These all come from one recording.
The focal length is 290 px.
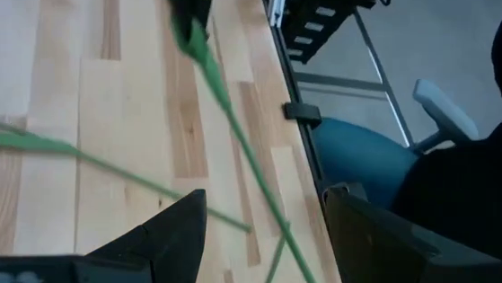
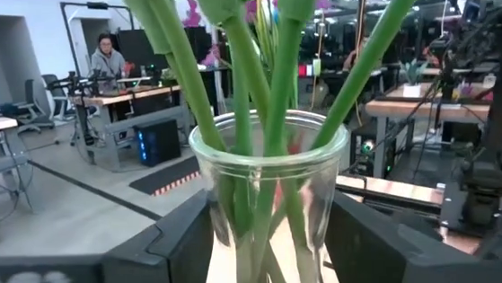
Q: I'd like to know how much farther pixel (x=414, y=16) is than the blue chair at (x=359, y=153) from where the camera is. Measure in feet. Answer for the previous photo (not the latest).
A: 6.7
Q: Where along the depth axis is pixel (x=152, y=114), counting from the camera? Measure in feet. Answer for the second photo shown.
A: 10.7
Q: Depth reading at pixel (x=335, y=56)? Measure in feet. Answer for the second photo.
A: 14.7
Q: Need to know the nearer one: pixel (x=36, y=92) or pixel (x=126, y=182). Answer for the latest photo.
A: pixel (x=126, y=182)
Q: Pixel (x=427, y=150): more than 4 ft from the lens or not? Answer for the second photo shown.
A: yes
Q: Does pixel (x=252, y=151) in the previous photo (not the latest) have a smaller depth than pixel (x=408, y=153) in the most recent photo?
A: yes
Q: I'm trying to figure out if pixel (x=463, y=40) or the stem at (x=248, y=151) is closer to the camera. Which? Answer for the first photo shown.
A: stem at (x=248, y=151)
